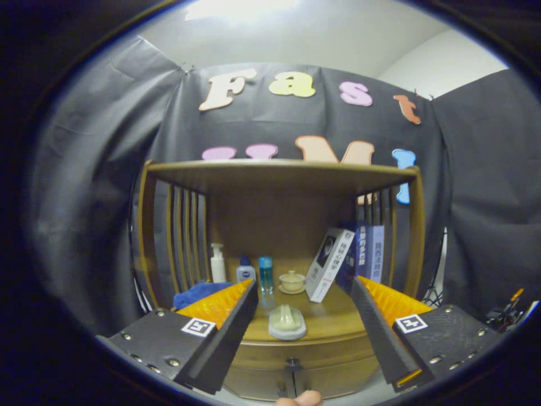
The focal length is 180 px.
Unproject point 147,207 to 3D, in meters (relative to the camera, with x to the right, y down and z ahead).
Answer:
(-0.251, 0.007, 0.311)

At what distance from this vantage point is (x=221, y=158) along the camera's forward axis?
0.722 m

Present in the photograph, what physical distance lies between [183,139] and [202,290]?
0.702 metres

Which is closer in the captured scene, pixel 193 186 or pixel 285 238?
pixel 193 186

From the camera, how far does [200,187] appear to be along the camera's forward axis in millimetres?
497

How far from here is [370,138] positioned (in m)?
0.730

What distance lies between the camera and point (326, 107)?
2.470ft

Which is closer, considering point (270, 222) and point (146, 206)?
point (146, 206)

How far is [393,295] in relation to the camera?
0.087m

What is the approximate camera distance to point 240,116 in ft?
2.447

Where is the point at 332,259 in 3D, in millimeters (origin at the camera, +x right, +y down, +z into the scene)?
(154, 168, 434)

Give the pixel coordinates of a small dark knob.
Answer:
(292, 363)

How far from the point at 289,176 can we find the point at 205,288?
38.9cm

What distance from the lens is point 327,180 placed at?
0.401 m

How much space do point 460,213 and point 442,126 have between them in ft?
2.394

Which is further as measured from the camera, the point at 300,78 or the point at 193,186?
the point at 300,78

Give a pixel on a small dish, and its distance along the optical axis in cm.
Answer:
(288, 292), 49.2 cm

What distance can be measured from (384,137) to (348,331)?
0.927 meters

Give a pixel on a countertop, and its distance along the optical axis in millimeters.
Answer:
(335, 321), 316 millimeters

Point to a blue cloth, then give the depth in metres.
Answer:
(197,293), 0.381 metres

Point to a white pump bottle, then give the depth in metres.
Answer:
[217,263], 0.543 metres

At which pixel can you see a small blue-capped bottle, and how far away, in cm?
(245, 271), 53.9 cm

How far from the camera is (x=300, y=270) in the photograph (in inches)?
23.67
